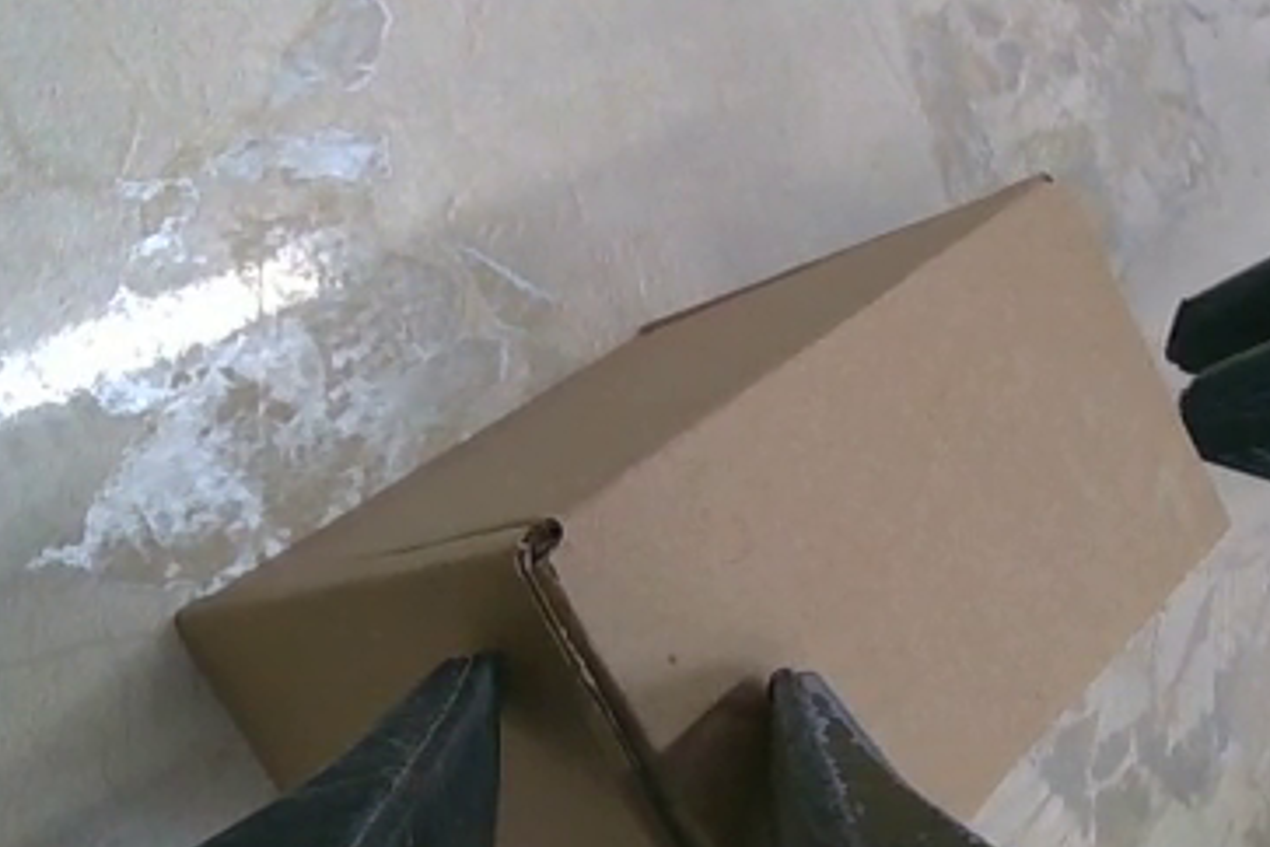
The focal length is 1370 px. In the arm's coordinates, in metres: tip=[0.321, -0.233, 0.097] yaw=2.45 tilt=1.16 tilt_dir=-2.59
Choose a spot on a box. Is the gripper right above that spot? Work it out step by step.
Box: at (904, 474)
Going straight down, the gripper lands at: (629, 694)
Gap right in the picture ≈ 0.033 m
Gap up in the picture ≈ 0.027 m
Picture right, in the arm's axes = (cos(yaw), sin(yaw)) = (cos(2.45), sin(2.45)) = (-0.770, 0.638)
Picture up, in the arm's axes = (-sin(yaw), cos(yaw)) = (-0.638, -0.770)
Move = gap right × picture right + gap up × picture up = 0.033 × (-0.770, 0.638) + 0.027 × (-0.638, -0.770) = (-0.043, 0.000) m
New position = tip + move = (0.321, -0.233) + (-0.043, 0.000) = (0.278, -0.233) m
Length of the move = √((-0.043)² + 0.000²) = 0.043 m
Lined up (within 0.02 m)? 0.043 ≥ 0.02, so no
